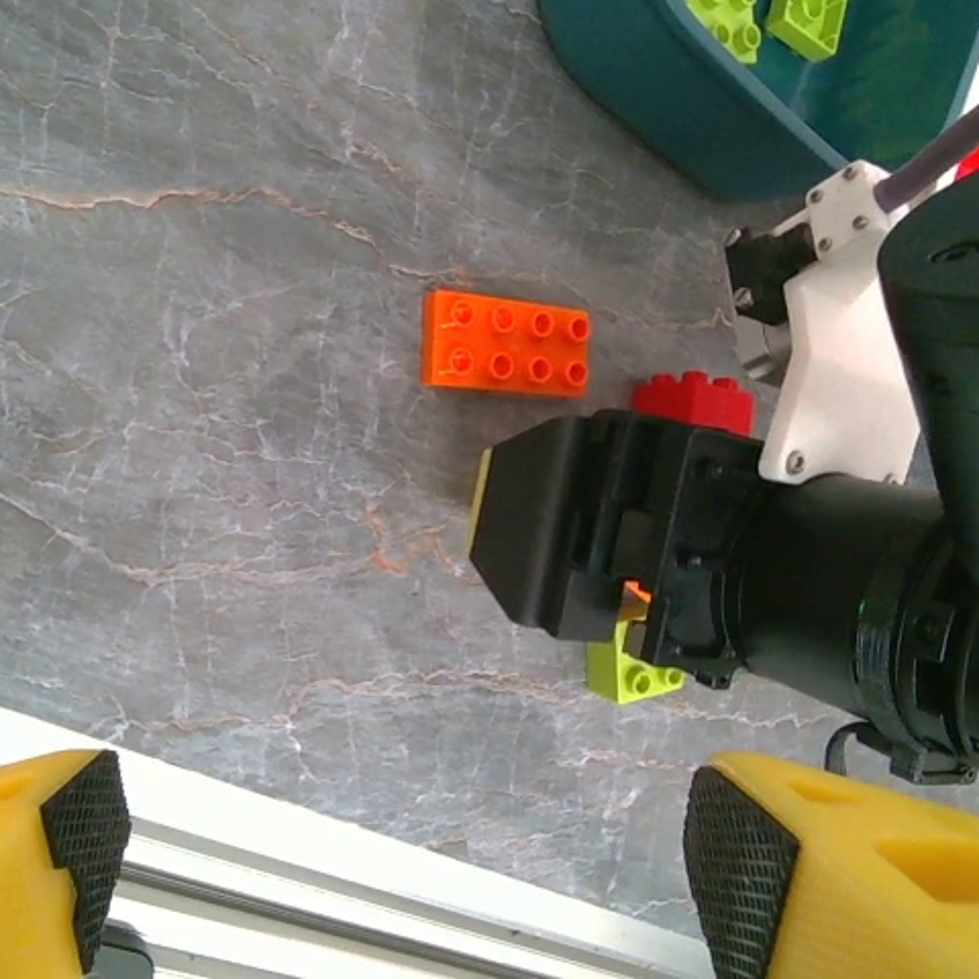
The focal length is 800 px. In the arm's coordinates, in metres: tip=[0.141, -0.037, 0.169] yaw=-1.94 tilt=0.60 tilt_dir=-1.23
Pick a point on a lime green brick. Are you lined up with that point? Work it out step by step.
Lime green brick: at (621, 678)
Spot straight below the gripper: (156, 575)
Gap right in the picture ≈ 0.163 m
Gap up in the picture ≈ -0.052 m
Picture right, in the arm's axes = (cos(yaw), sin(yaw)) = (cos(-1.94), sin(-1.94)) = (-0.361, -0.933)
Picture up, in the arm's axes = (-sin(yaw), cos(yaw)) = (0.933, -0.361)
Move = gap right · picture right + gap up · picture up = 0.163 · (-0.361, -0.933) + (-0.052) · (0.933, -0.361) = (-0.107, -0.133) m
Target = tip + move = (0.141, -0.037) + (-0.107, -0.133) = (0.034, -0.170) m
Length of the move = √((-0.107)² + (-0.133)²) = 0.171 m
Lined up (within 0.02 m)? 0.171 ≥ 0.02, so no
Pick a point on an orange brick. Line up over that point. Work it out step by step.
Orange brick: at (484, 341)
Spot straight below the gripper: (156, 575)
Gap right in the picture ≈ 0.110 m
Gap up in the picture ≈ 0.071 m
Picture right, in the arm's axes = (cos(yaw), sin(yaw)) = (cos(-1.94), sin(-1.94)) = (-0.361, -0.933)
Picture up, in the arm's axes = (-sin(yaw), cos(yaw)) = (0.933, -0.361)
Move = gap right · picture right + gap up · picture up = 0.110 · (-0.361, -0.933) + 0.071 · (0.933, -0.361) = (0.027, -0.128) m
Target = tip + move = (0.141, -0.037) + (0.027, -0.128) = (0.168, -0.165) m
Length of the move = √(0.027² + (-0.128)²) = 0.131 m
Lined up before moving (within 0.02 m)? 0.131 ≥ 0.02, so no
